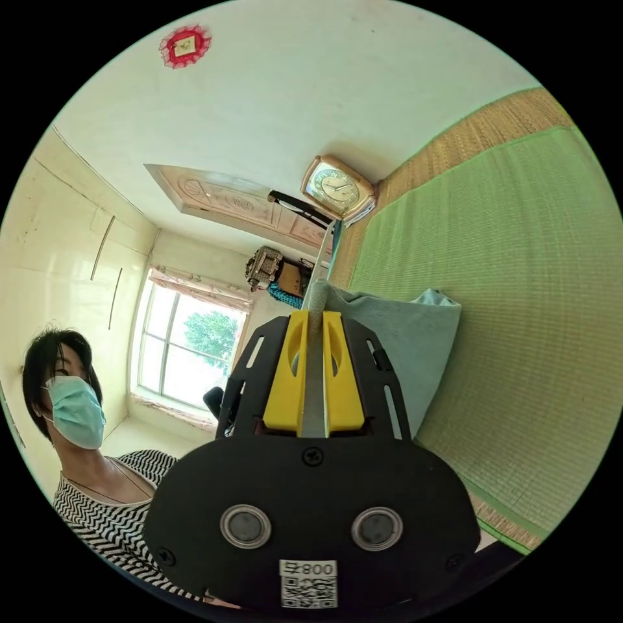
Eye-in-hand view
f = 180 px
Give the depth of point (171, 429) relative to the camera. Give it in feet.
Roughly 8.5 feet
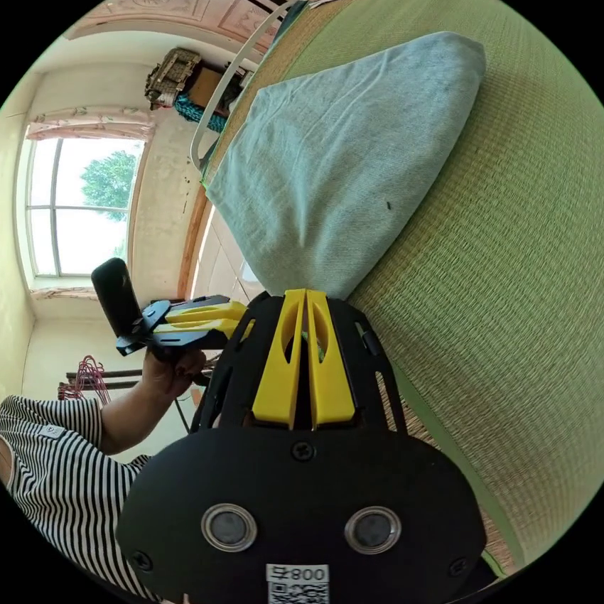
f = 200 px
Give the depth of point (328, 252) relative to the camera. Give it in feet.
Roughly 0.6 feet
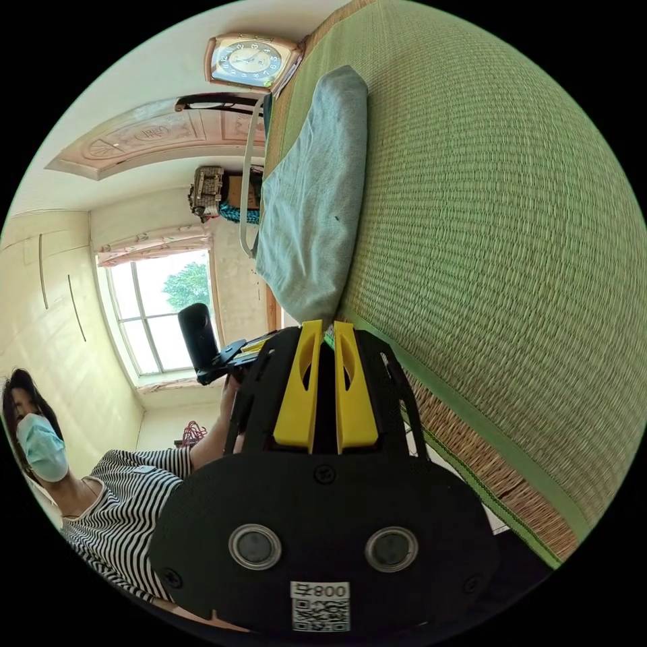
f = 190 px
Give the depth of point (326, 267) relative to the camera. Give it in feet.
Roughly 0.7 feet
